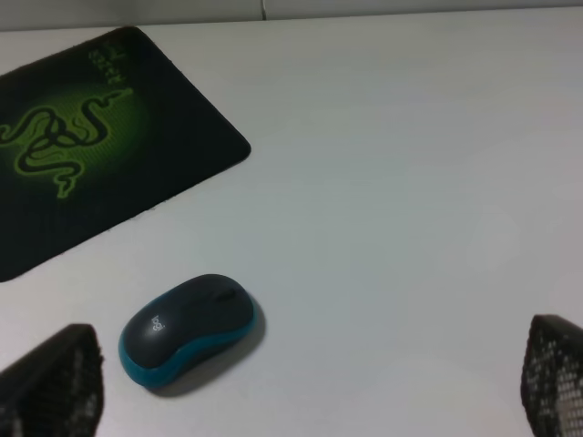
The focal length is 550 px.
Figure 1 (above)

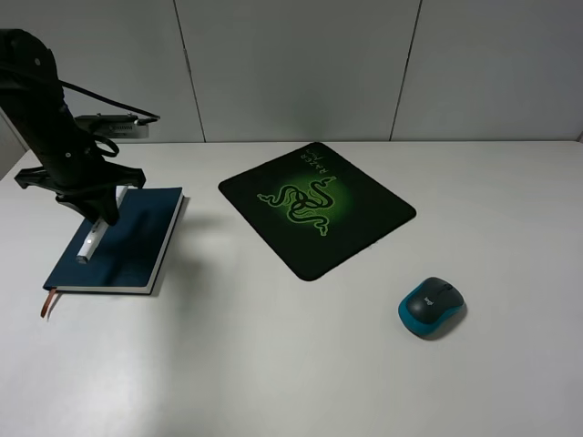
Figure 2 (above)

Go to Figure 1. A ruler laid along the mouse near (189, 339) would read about 97 mm.
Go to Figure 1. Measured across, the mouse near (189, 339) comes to 55 mm.
